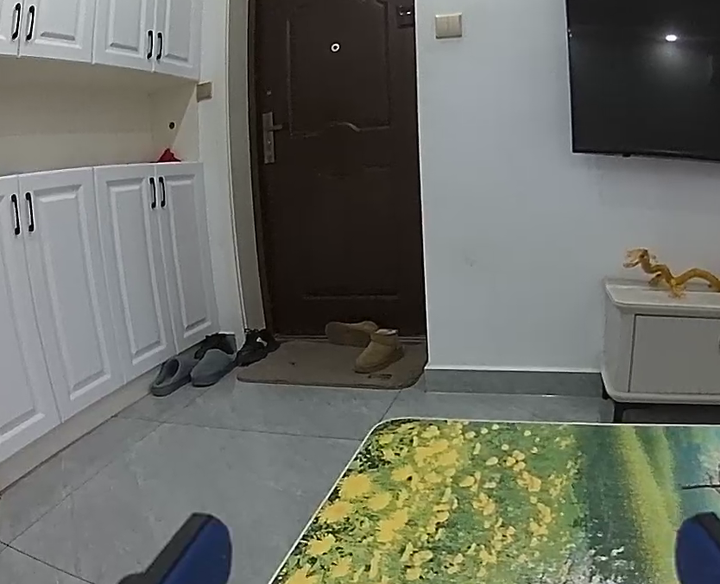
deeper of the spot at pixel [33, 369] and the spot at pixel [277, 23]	the spot at pixel [277, 23]
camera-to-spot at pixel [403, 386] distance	190 cm
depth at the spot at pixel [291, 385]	203 cm
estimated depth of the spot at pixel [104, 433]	174 cm
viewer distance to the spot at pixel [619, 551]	33 cm
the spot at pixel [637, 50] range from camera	132 cm
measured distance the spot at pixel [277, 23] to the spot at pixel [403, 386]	187 cm
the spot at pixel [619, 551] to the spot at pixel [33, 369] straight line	172 cm
